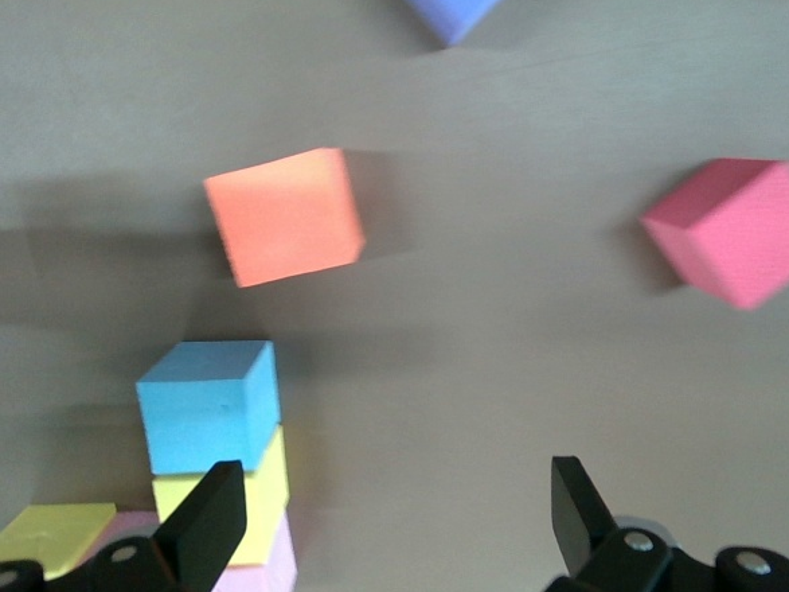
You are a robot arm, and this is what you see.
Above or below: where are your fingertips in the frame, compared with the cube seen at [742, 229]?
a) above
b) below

b

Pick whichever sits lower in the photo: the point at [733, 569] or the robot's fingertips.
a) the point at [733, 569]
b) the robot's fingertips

a

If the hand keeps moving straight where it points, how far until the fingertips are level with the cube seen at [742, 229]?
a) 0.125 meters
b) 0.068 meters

a

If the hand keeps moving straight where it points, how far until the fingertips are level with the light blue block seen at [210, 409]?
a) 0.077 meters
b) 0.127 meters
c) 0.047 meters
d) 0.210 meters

b

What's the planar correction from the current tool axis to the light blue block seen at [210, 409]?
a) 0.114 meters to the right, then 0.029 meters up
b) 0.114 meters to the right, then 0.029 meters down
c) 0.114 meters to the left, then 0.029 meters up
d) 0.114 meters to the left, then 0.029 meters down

d

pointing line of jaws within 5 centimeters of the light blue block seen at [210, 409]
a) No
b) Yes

a

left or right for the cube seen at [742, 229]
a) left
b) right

b

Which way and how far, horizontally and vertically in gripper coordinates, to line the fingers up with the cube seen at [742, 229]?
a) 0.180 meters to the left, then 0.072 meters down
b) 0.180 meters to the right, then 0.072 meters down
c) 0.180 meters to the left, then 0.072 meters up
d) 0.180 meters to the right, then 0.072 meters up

d

